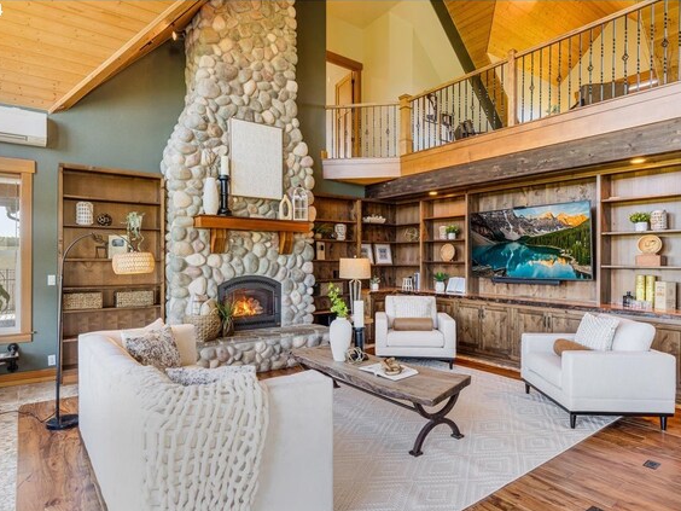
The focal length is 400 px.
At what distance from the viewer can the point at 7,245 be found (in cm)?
431

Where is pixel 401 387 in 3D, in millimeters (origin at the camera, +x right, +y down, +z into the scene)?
(429, 930, 2836)

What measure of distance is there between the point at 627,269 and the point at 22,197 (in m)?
6.81

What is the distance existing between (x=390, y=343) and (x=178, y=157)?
11.1ft

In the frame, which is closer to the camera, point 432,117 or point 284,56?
point 284,56

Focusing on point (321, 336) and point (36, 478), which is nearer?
point (36, 478)

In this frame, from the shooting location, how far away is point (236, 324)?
5141 millimetres

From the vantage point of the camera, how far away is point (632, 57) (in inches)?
288

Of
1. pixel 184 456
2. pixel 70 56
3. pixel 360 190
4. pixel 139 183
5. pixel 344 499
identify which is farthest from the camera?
pixel 360 190

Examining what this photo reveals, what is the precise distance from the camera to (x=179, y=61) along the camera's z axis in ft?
17.2

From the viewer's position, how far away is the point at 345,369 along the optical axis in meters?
3.23

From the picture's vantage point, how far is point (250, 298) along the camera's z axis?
531cm

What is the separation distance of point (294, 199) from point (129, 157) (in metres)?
2.09

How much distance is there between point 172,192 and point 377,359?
311cm

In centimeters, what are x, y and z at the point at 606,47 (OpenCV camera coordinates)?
(516, -402, 788)

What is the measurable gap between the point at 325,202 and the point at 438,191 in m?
1.82

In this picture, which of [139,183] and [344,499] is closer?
[344,499]

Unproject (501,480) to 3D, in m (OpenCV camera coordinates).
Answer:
(0.99, 1.39, 2.49)

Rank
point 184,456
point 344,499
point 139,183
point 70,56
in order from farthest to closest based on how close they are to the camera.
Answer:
point 139,183
point 70,56
point 344,499
point 184,456

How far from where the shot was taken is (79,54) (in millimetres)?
3893

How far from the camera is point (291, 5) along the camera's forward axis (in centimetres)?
561

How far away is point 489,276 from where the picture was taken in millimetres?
5935

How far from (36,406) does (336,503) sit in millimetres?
3107
